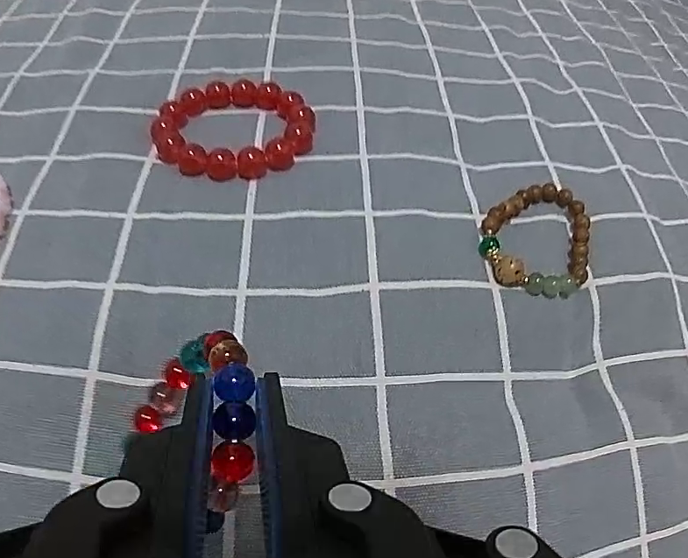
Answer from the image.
| the spot at pixel (387, 276) distance from viewpoint | 20.7 cm. |
| the spot at pixel (593, 102) depth estimate | 30.5 cm. |
| camera range to the spot at pixel (508, 508) | 16.2 cm. |
| camera depth of the spot at pixel (358, 109) | 26.7 cm. |
